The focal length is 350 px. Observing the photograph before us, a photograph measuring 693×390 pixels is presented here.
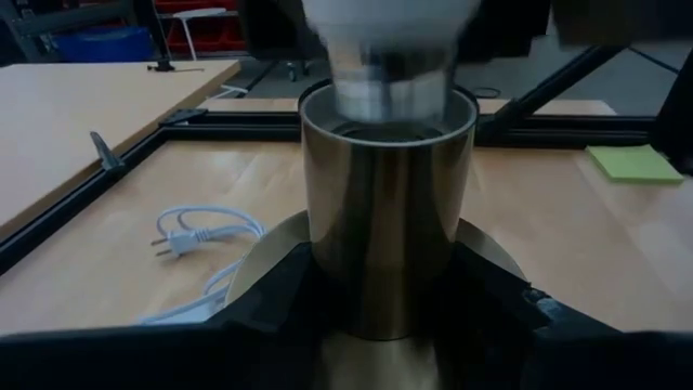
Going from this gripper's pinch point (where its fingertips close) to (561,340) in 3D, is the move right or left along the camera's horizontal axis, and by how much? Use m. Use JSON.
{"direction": "right", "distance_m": 0.022}

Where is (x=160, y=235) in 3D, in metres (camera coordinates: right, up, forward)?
(-0.202, -0.040, 0.374)

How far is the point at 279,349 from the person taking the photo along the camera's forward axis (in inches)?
2.22

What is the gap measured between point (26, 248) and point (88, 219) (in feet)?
0.198

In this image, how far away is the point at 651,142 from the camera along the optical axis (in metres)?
0.455

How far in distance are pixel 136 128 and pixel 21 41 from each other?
3126mm

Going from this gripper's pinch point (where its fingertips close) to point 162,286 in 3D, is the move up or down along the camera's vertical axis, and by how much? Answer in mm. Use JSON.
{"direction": "down", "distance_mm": 61}

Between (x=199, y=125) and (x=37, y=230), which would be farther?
(x=199, y=125)

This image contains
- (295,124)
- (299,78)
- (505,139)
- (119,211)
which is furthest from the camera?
(299,78)

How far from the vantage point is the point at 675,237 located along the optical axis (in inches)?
13.04

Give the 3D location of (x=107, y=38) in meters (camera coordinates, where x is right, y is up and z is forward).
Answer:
(-1.905, 1.262, 2.739)

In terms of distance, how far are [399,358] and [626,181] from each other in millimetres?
448

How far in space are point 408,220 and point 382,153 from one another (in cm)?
1.7

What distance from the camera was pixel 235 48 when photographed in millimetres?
3236

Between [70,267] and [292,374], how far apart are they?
0.381 meters

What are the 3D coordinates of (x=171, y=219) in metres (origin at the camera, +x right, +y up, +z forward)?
(-0.201, -0.024, 0.396)

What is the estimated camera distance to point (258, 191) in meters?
0.431

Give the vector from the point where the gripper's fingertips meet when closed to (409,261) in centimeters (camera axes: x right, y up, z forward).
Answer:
(0.4, 0.5, -2.9)

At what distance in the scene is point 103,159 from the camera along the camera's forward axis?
46.6 cm

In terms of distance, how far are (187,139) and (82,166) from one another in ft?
0.480

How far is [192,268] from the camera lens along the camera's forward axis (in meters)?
0.332

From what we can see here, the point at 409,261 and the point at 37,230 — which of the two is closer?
the point at 409,261

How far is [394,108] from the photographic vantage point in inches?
2.80

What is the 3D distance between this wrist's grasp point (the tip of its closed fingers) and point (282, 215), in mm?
294

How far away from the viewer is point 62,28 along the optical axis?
2855 millimetres

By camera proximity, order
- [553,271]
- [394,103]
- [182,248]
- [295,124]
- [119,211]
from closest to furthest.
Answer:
1. [394,103]
2. [553,271]
3. [182,248]
4. [119,211]
5. [295,124]

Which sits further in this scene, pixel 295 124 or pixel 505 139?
pixel 295 124
